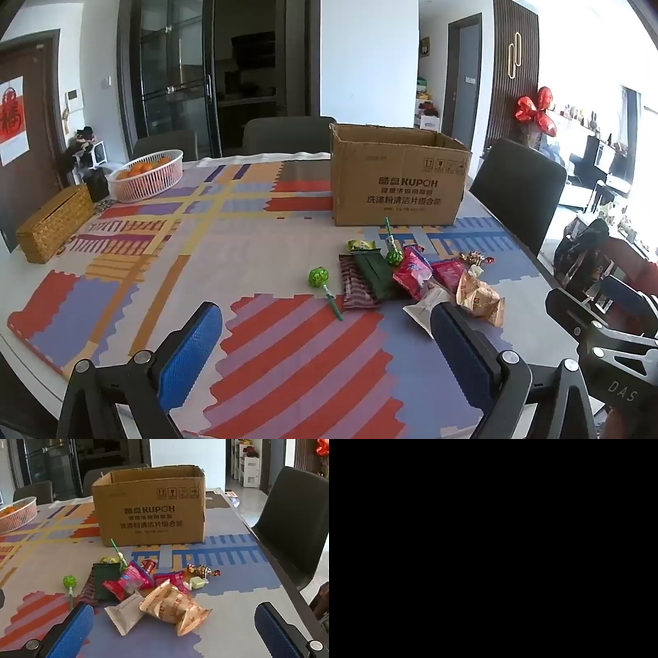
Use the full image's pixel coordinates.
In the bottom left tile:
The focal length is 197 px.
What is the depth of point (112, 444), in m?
3.24
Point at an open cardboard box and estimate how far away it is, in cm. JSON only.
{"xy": [151, 510], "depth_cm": 39.2}
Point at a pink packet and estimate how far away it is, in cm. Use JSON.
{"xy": [130, 583], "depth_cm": 29.2}
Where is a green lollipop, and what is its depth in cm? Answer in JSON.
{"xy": [69, 582], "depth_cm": 31.3}
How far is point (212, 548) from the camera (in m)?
0.42
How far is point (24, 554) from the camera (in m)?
0.44
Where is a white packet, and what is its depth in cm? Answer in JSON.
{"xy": [125, 612], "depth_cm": 25.2}
